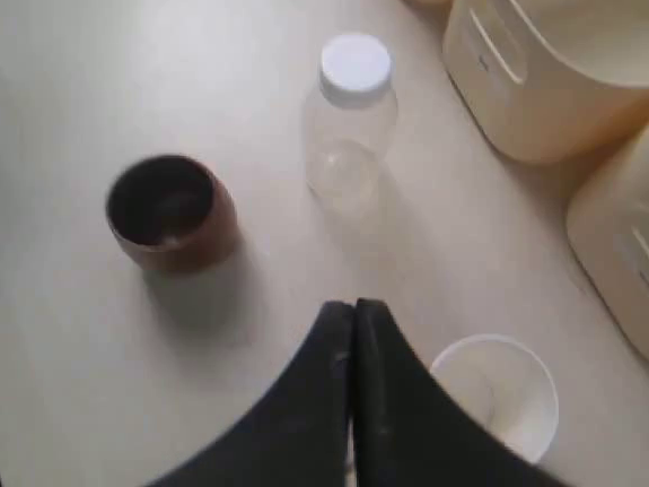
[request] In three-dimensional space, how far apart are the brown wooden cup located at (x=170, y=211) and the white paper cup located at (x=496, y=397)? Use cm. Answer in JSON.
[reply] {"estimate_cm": 25.4}
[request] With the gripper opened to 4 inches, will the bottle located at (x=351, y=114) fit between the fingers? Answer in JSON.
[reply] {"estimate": true}
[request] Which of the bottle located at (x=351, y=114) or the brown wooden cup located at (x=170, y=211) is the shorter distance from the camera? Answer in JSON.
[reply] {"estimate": "bottle"}
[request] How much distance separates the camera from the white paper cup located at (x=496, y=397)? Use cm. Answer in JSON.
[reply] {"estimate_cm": 37.8}
